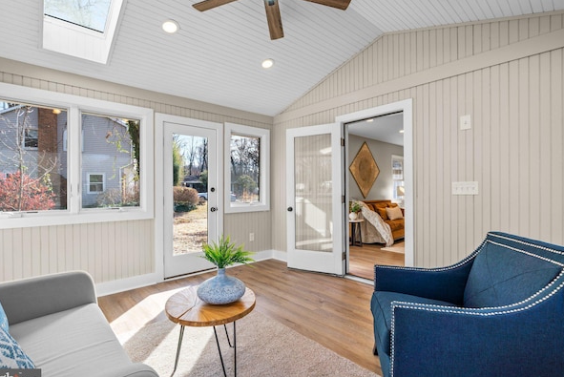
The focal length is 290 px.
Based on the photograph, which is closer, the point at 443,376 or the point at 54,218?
the point at 443,376

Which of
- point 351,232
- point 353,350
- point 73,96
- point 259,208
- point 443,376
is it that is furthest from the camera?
point 351,232

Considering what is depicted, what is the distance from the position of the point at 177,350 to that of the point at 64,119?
8.99 feet

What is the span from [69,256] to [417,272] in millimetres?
3342

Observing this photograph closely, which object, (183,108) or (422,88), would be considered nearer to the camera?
(422,88)

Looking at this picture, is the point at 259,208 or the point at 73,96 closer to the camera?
the point at 73,96

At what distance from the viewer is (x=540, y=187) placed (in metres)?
2.41

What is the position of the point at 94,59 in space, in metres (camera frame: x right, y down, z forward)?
(-1.93, -1.32, 2.93)

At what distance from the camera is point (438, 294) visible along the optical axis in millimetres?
1884

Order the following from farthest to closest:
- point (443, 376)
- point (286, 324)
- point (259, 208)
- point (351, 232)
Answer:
point (351, 232)
point (259, 208)
point (286, 324)
point (443, 376)

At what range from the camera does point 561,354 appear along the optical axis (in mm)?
1187

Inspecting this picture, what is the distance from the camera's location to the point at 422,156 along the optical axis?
312 centimetres

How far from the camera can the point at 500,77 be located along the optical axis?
102 inches

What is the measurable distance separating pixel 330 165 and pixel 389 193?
14.3ft

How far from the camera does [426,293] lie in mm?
1896

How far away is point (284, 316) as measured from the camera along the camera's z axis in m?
2.67

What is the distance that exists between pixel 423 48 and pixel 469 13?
514 mm

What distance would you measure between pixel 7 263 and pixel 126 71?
224cm

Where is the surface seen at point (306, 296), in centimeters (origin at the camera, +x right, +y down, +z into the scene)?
(27, 118, 316)

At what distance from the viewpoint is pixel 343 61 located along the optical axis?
3821 mm

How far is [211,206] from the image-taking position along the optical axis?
13.6ft

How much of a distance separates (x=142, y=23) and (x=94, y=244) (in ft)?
7.75

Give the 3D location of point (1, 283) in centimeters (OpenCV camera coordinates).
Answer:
(-164, 56, 167)
